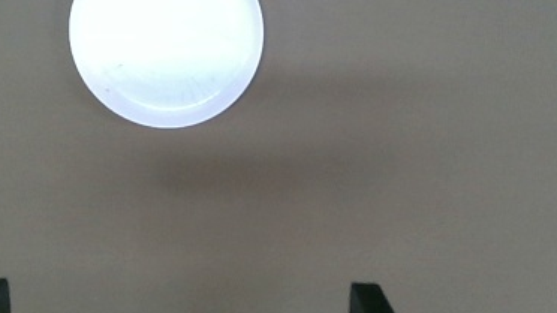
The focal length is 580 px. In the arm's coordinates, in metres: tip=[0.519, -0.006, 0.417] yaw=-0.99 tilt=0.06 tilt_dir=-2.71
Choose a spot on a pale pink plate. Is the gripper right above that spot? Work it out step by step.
Pale pink plate: at (168, 30)
Spot straight below the gripper: (212, 73)
Gap right in the image ≈ -0.041 m
Gap up in the image ≈ 0.043 m
Image right, in the arm's axes = (cos(yaw), sin(yaw)) = (cos(-0.99), sin(-0.99)) = (0.549, -0.836)
Image up, in the arm's axes = (-sin(yaw), cos(yaw)) = (0.836, 0.549)
Move = gap right · image right + gap up · image up = -0.041 · (0.549, -0.836) + 0.043 · (0.836, 0.549) = (0.013, 0.058) m
Goal = tip + move = (0.519, -0.006) + (0.013, 0.058) = (0.532, 0.052) m
Distance to move = √(0.013² + 0.058²) = 0.059 m
Lined up (within 0.02 m)? 0.059 ≥ 0.02, so no
